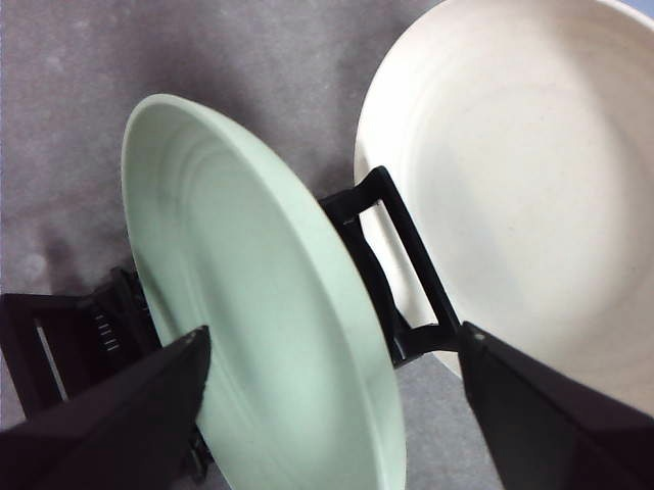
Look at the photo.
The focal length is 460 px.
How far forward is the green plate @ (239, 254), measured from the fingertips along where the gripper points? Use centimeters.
The approach depth from the fingertips to the green plate @ (239, 254) is about 6.8 cm.

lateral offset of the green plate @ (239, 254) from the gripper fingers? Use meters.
In the left-right direction, the green plate @ (239, 254) is displaced from the claw by 0.040 m to the left.

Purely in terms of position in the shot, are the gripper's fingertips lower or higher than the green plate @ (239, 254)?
The gripper's fingertips are lower in the shot.

